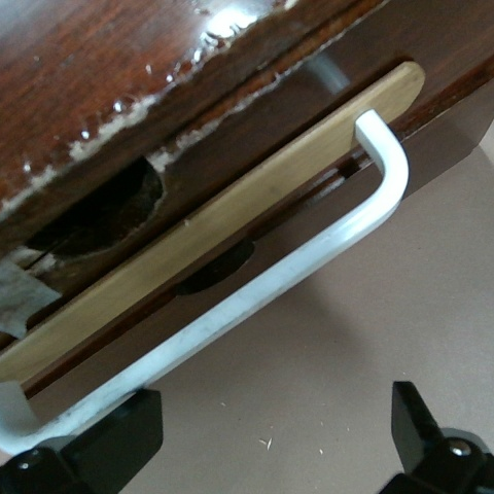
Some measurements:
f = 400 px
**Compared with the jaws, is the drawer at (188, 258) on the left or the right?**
The drawer at (188, 258)? left.

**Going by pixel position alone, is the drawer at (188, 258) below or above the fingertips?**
In the camera image, the drawer at (188, 258) is above the fingertips.

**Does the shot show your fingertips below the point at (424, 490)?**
No.

